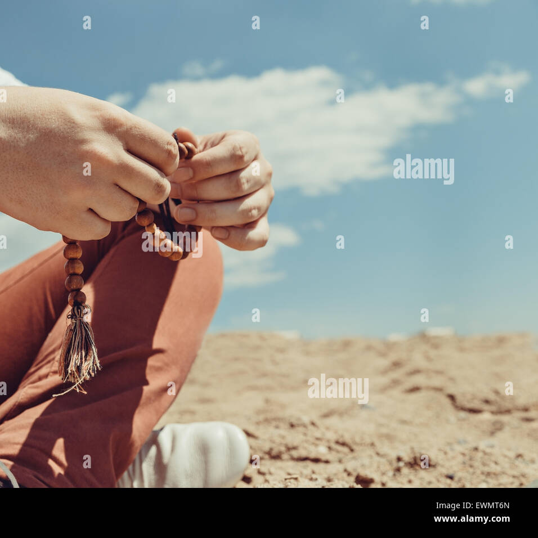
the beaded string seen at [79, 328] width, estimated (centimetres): 9.2
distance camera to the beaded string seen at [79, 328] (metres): 0.650
